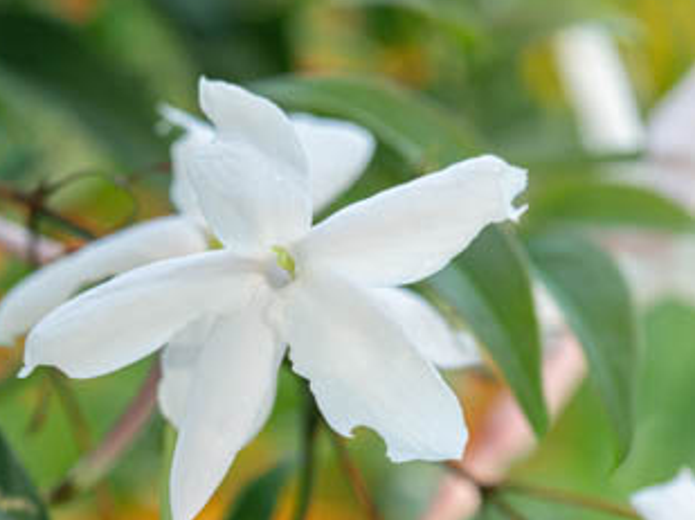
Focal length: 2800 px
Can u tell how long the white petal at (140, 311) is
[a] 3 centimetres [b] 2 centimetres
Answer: b
